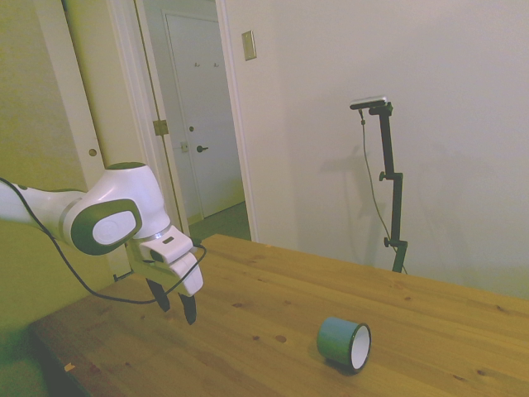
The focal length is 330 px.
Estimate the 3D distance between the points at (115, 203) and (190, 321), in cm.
30.4
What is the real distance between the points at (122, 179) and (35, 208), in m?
0.150
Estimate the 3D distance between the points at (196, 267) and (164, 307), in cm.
19.2
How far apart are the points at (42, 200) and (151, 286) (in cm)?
28.2
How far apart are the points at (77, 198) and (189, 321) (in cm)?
32.8
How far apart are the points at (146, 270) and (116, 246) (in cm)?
16.0
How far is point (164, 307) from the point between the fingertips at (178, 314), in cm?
4.1
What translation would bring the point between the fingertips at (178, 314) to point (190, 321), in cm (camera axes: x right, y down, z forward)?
3.4, 0.1, -3.6
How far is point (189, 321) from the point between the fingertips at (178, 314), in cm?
5.0
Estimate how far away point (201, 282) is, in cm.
62.9
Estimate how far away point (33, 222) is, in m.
0.554
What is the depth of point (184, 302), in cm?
65.7
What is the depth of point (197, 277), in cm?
62.2
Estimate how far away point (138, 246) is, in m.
0.608
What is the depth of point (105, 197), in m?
0.536
